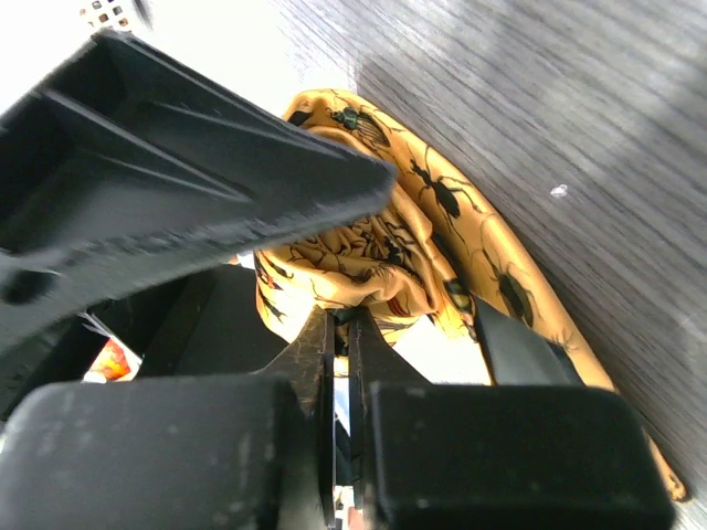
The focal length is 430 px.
whats closer to the camera the surface at (x=508, y=278) or the surface at (x=156, y=23)
Answer:
the surface at (x=508, y=278)
Does the camera see the surface at (x=181, y=383) from a shorter distance than the surface at (x=560, y=222)? (yes/no)
Answer:
yes
I want to know how far the surface at (x=240, y=35) is from the camera.
Answer:
198 millimetres
